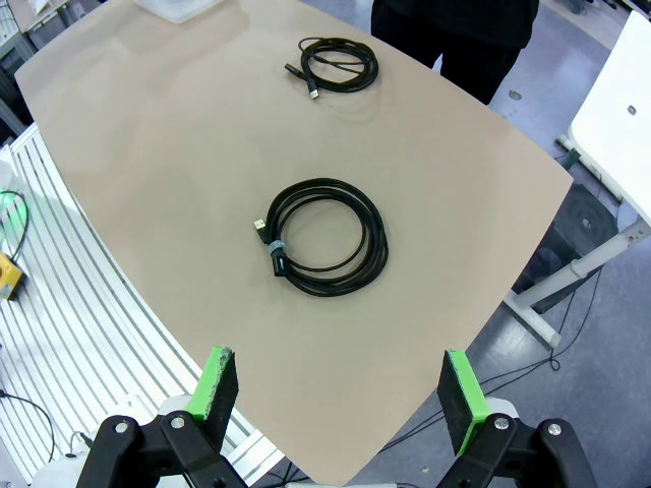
> Camera-to-point at column 570, row 342 range in mm? Just the number.
1268
> Camera-to-point at column 576, row 41 range in mm? Just the number.
2025
> Camera-to-tan table near column 154, row 154 range in mm? Just the number.
526
